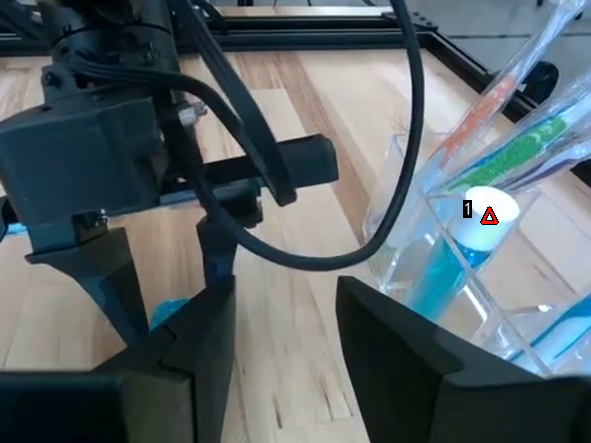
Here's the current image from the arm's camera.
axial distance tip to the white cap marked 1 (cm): 6
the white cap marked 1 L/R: right
